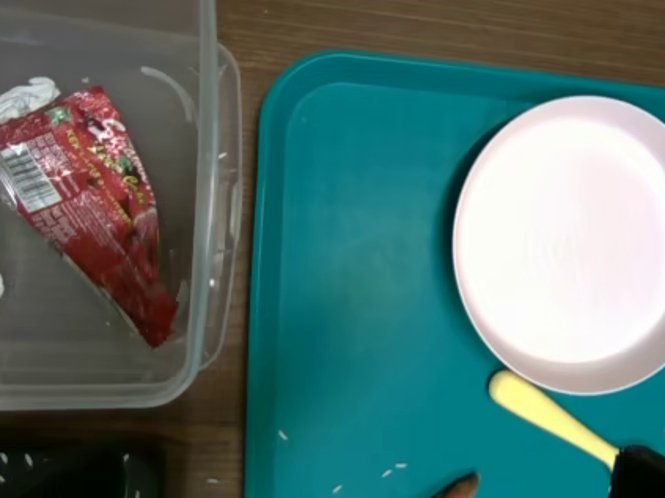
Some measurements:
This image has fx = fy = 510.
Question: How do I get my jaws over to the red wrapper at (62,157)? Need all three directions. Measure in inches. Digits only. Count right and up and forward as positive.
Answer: [-6.2, 0.6, 7.5]

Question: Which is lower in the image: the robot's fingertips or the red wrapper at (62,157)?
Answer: the robot's fingertips

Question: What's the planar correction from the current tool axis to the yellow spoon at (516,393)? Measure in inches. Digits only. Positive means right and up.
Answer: [3.7, -5.2]

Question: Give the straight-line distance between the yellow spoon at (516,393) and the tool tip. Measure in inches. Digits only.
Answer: 9.8

